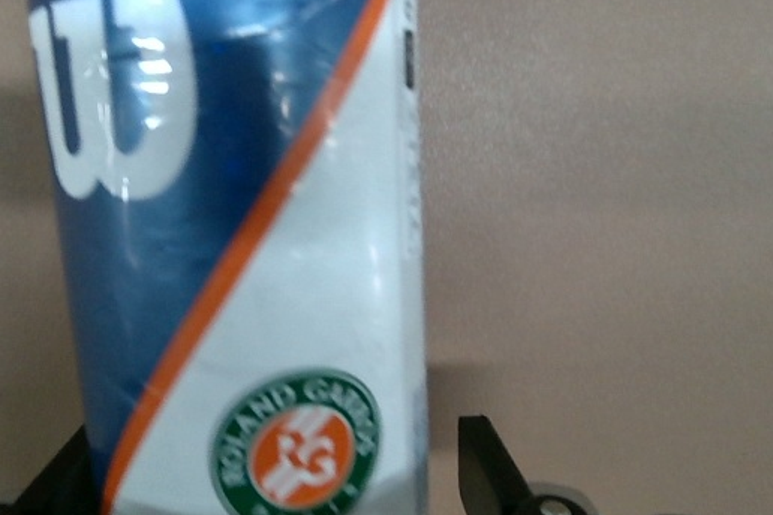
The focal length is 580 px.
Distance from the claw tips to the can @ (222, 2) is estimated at 4.7 inches.
